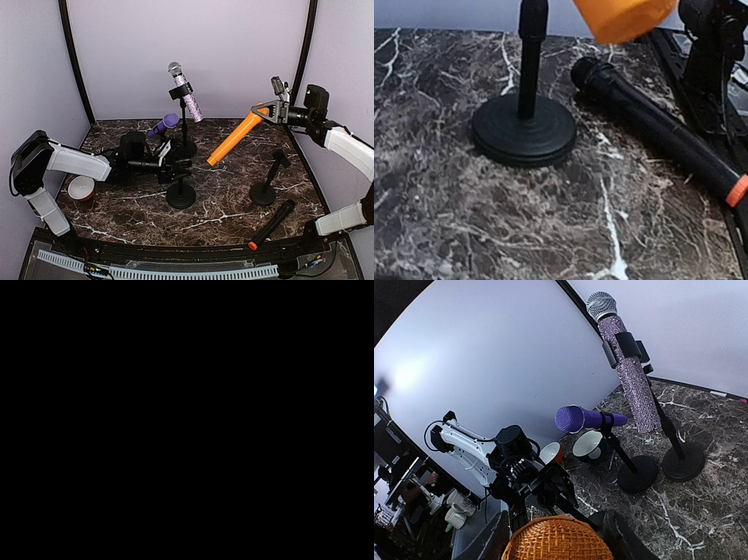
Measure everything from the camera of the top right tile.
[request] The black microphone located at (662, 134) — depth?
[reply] Looks like 39.6 cm.
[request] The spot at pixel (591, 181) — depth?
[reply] Looks like 36.6 cm.
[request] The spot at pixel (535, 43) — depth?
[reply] Looks like 33.8 cm.
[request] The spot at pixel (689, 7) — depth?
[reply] Looks like 44.4 cm.
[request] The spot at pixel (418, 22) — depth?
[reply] Looks like 65.7 cm.
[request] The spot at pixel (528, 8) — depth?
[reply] Looks like 31.6 cm.
